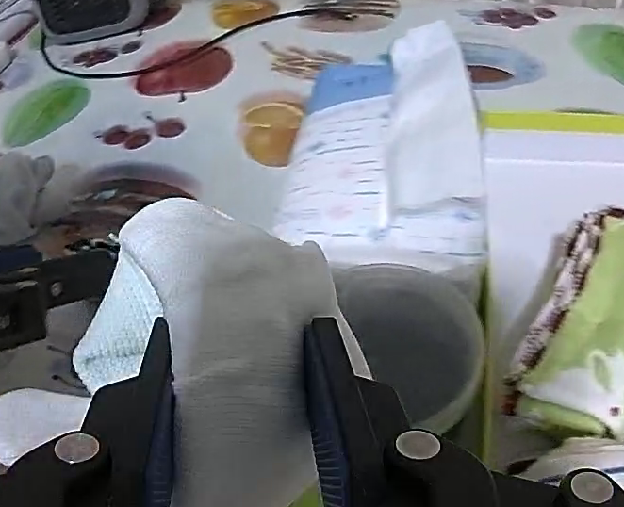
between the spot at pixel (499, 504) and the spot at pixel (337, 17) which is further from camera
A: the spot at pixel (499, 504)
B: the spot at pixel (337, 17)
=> B: the spot at pixel (337, 17)
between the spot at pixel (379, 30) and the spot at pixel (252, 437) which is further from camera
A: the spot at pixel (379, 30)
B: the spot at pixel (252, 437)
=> A: the spot at pixel (379, 30)
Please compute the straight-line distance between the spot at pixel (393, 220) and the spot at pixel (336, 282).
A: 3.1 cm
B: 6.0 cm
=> A: 3.1 cm
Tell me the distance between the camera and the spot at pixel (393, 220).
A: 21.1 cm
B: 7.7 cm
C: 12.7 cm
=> A: 21.1 cm
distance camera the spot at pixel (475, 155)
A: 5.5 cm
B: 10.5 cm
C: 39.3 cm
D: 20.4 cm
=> D: 20.4 cm
